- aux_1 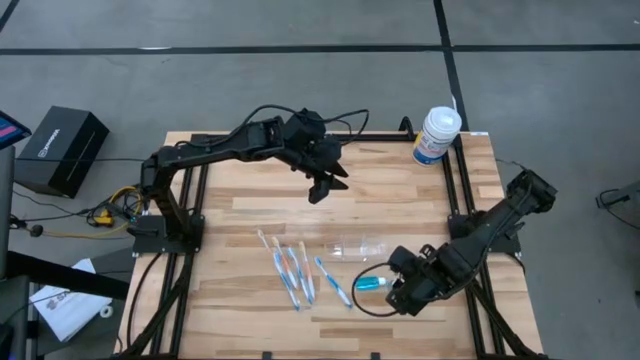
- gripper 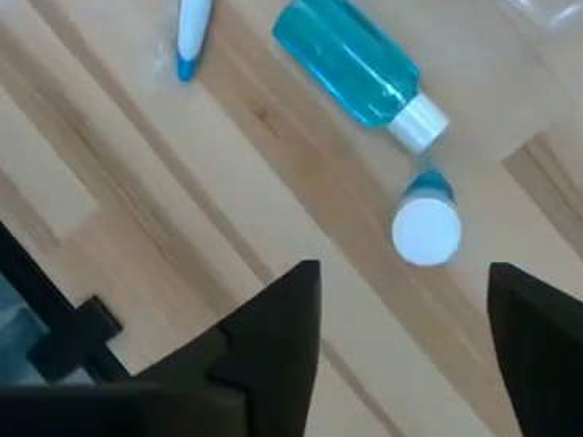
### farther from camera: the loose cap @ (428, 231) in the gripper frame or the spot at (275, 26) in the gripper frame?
the spot at (275, 26) in the gripper frame

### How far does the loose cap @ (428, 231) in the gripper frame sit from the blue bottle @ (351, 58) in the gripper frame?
10.2 cm

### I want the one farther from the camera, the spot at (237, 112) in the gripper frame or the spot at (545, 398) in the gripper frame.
the spot at (237, 112) in the gripper frame

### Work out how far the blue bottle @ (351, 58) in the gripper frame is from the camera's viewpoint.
22.6 cm

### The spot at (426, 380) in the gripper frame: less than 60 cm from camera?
yes

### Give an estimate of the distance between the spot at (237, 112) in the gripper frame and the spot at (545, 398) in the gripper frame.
21.3 cm

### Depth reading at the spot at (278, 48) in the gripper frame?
25.1 cm

